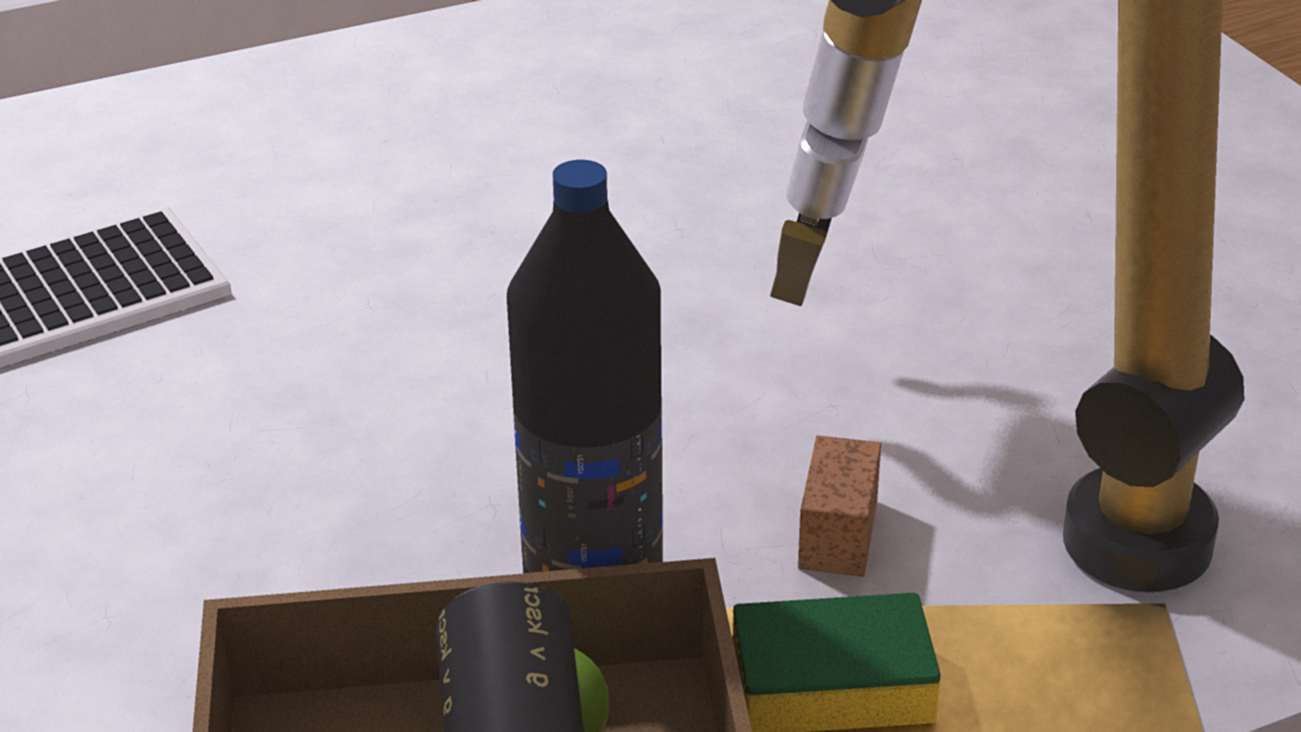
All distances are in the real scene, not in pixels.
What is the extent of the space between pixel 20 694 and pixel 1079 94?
1055 mm

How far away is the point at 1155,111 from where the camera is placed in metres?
1.172

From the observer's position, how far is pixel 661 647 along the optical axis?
1276 millimetres

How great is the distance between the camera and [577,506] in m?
1.233

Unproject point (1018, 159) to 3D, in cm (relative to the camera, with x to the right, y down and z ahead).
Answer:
(30.9, -17.4, 177.0)

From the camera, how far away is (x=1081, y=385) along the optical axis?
1.513m

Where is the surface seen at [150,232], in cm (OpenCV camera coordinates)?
(-39.4, -10.5, 165.8)

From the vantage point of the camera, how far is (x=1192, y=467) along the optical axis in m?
1.308

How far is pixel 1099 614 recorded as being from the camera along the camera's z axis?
4.315 feet

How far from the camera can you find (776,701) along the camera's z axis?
121.7 centimetres

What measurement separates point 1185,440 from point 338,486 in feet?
1.833

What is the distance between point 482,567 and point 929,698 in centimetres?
30.9

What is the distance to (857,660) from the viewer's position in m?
1.228

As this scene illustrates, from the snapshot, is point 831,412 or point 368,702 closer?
point 368,702

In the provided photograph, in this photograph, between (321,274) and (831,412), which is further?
(321,274)

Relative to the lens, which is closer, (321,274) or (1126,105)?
(1126,105)

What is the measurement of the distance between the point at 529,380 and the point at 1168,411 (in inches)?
15.00
